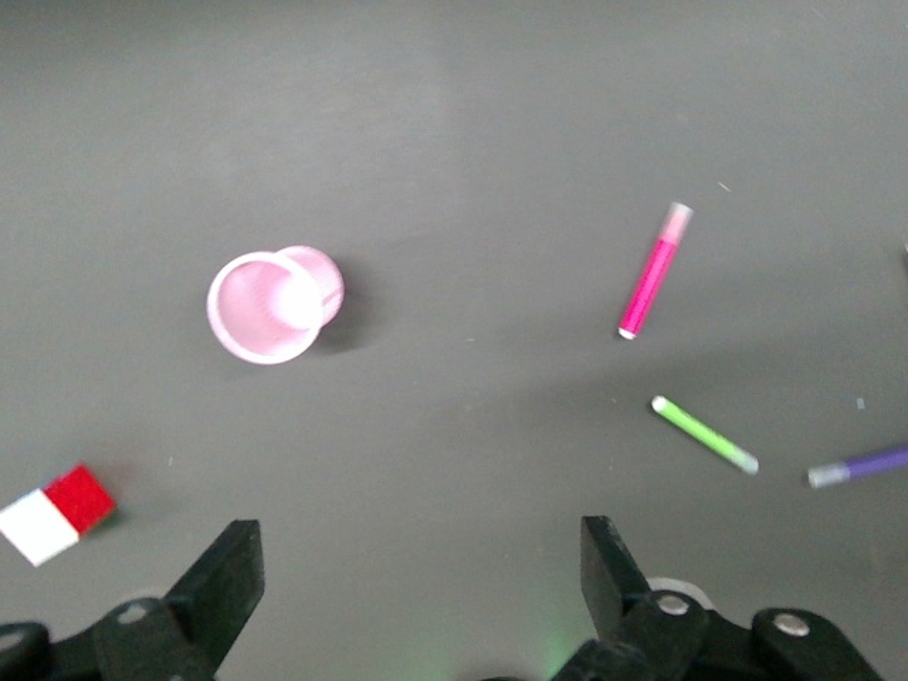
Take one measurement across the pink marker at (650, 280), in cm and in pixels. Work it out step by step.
Physical size: about 13.4 cm
Endpoints: (625, 338), (684, 205)
Size in the image = sqrt((684 - 625)^2 + (338 - 205)^2) = 145 px
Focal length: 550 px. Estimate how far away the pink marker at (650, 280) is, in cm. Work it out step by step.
Distance from the camera = focal length * physical size / size in the image = 550 * 13.4 / 145 = 50.8 cm
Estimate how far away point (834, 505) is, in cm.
59.0
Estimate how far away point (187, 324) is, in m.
0.545
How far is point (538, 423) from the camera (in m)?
0.568
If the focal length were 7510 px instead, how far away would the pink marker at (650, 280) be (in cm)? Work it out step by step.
Distance from the camera = focal length * physical size / size in the image = 7510 * 13.4 / 145 = 694.0 cm
